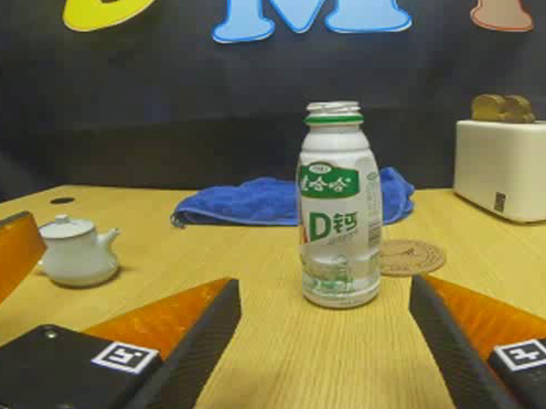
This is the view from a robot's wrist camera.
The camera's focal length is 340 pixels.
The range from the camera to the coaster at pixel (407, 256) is 13 in.
